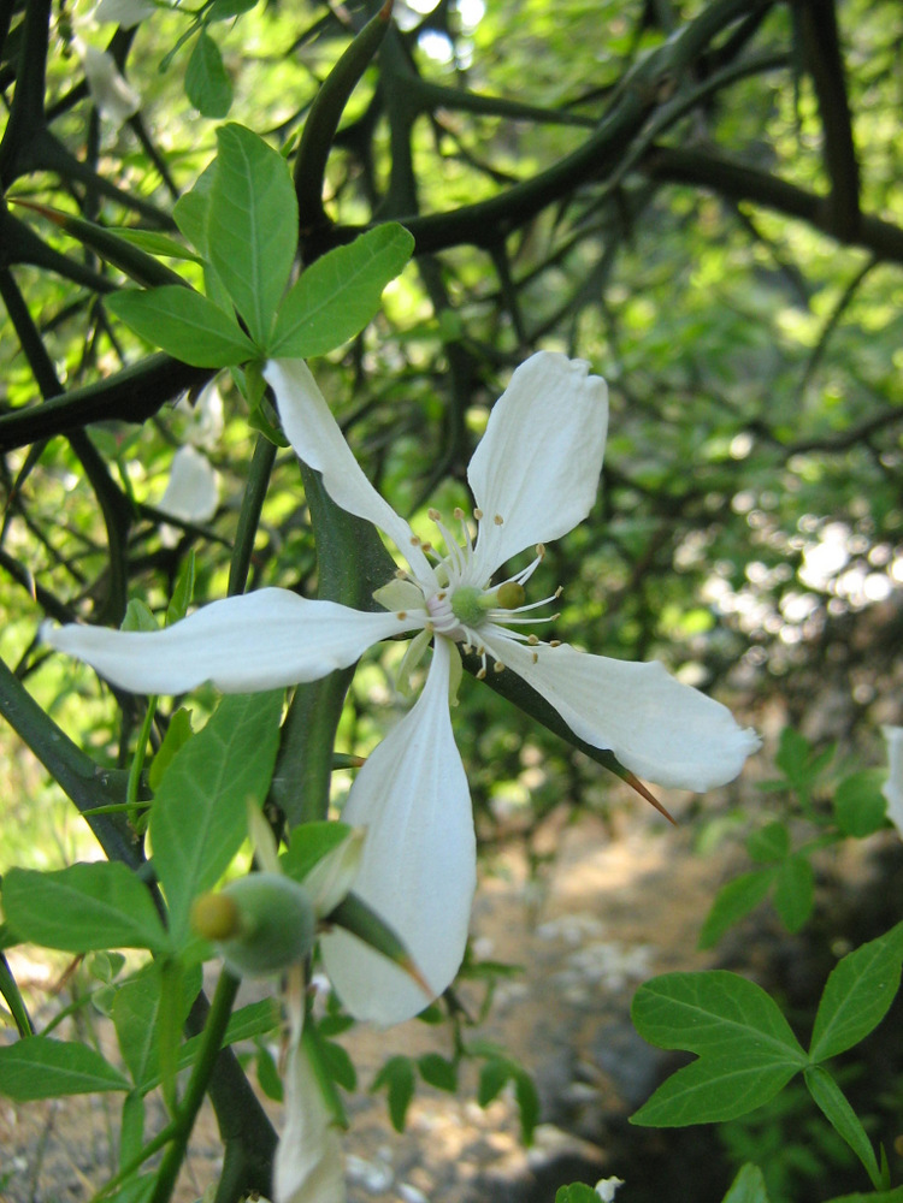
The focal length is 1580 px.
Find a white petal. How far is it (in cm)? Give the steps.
Position in the image: (408, 859)
Edge pixels: (390, 1021), (441, 639)
Apparent span = sqrt((441 - 390)**2 + (1021 - 639)**2) = 385 px
True span ~ 2.7 cm
Depth = focal length * true span / apparent span = 1580 * 2.7 / 385 = 11.1 cm
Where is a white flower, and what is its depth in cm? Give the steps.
Position in the image: (444, 611)
Edge pixels: (358, 1015), (541, 351)
Apparent span = sqrt((541 - 358)**2 + (1015 - 351)**2) = 689 px
True span ~ 5.2 cm
Depth = focal length * true span / apparent span = 1580 * 5.2 / 689 = 11.9 cm
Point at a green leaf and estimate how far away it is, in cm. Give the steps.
Position in the image: (212, 800)
Edge pixels: (171, 935), (255, 694)
Apparent span = sqrt((255 - 171)**2 + (935 - 694)**2) = 255 px
True span ~ 1.7 cm
Depth = focal length * true span / apparent span = 1580 * 1.7 / 255 = 10.5 cm
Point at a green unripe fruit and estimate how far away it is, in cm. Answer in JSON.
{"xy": [265, 924], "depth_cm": 8.8}
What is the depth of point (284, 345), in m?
0.116
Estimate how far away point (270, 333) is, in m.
0.116
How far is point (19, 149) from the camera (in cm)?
16.2
